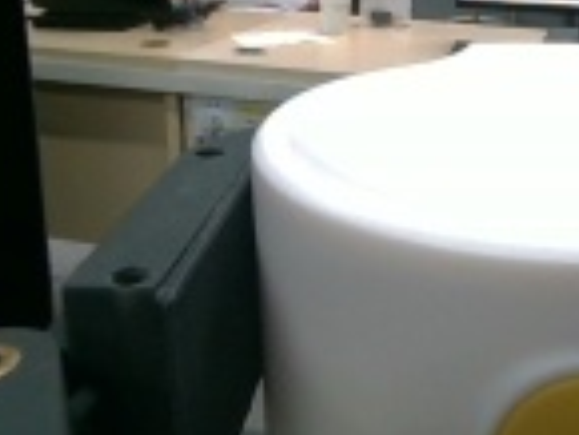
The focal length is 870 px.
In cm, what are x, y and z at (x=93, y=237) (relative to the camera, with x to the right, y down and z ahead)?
(-37.8, 3.4, 187.0)

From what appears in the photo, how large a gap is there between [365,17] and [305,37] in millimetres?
212

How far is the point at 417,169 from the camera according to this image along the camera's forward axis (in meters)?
0.077

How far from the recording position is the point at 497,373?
2.69 inches

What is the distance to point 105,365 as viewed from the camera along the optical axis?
0.265ft

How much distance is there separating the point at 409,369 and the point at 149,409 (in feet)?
0.077

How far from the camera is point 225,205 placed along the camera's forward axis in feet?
0.295

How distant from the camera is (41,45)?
5.743 ft

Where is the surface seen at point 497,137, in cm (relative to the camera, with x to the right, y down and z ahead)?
(2.0, -0.8, 8.2)

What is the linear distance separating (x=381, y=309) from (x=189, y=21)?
1.965 meters

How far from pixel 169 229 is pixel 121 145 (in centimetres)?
171.3

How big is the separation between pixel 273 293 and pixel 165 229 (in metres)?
0.012

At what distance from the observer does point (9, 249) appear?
4.555 feet

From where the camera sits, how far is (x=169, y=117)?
1711mm

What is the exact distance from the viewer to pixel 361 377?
0.076 meters

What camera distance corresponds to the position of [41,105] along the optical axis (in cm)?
178.0

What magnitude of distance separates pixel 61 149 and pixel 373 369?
5.887 feet

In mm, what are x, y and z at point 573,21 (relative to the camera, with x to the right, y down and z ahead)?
(632, -436, 1850)
